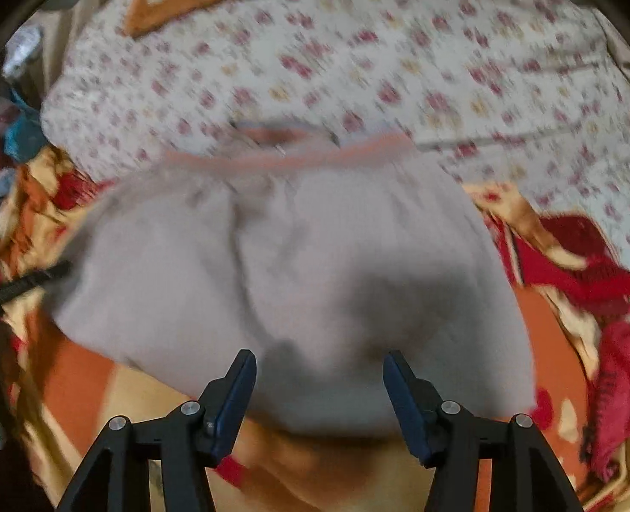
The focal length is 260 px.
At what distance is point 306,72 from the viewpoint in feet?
0.954

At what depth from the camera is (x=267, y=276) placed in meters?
0.171

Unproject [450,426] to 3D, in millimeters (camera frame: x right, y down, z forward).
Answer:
(41, 49, 59)

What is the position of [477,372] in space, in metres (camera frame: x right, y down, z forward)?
(0.094, 0.064, 0.119)

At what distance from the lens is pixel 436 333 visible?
0.455 feet

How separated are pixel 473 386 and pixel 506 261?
146 millimetres

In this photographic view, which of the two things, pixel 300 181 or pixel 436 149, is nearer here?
pixel 300 181

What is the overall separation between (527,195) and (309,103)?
0.319 m

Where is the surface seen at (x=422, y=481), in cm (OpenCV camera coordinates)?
(6.1, 12.2, 9.6)

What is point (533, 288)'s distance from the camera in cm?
18.6

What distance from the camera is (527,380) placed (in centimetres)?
10.4

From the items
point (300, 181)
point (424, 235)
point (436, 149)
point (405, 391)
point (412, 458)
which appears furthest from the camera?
point (436, 149)

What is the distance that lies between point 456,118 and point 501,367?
0.953 ft

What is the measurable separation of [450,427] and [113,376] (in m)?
0.218

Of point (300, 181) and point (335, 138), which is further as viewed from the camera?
point (335, 138)

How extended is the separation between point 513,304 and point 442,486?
0.466 feet

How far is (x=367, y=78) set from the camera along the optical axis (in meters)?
0.278

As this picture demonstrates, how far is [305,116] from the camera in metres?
0.307

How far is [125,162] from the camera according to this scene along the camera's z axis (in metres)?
0.397

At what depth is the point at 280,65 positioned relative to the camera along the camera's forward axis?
294mm

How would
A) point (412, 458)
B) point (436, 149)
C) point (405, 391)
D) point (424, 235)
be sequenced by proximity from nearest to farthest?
point (405, 391), point (412, 458), point (424, 235), point (436, 149)

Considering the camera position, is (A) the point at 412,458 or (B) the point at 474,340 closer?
(A) the point at 412,458

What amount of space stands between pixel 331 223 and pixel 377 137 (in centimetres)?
12.8
